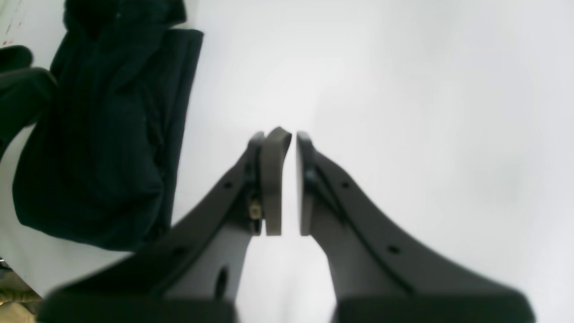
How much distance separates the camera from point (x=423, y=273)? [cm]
5.1 cm.
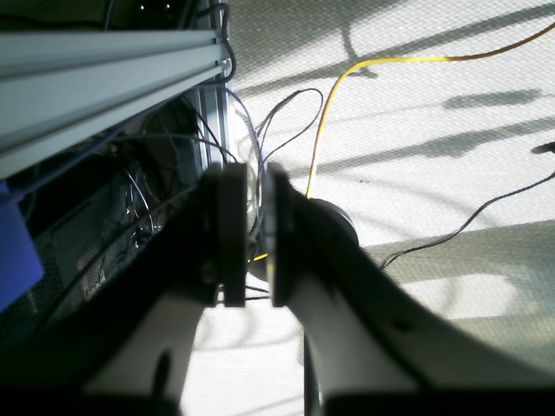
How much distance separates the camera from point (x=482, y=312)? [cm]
75.3 cm.
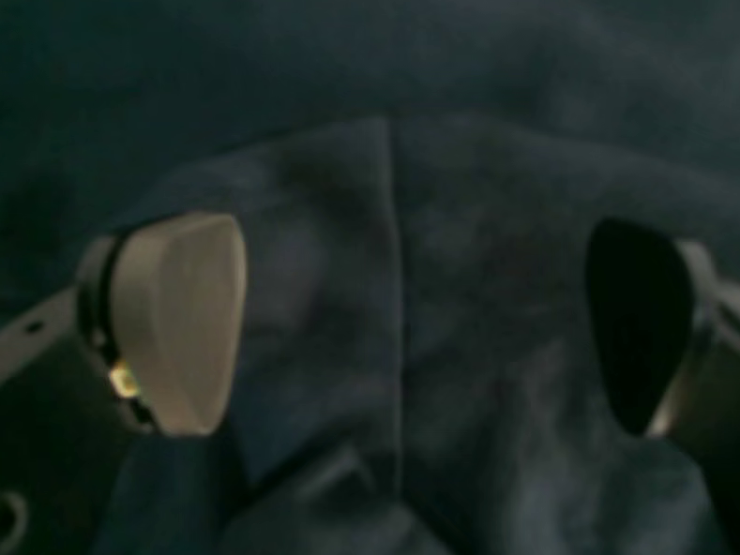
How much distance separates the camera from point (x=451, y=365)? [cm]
17.3 cm.
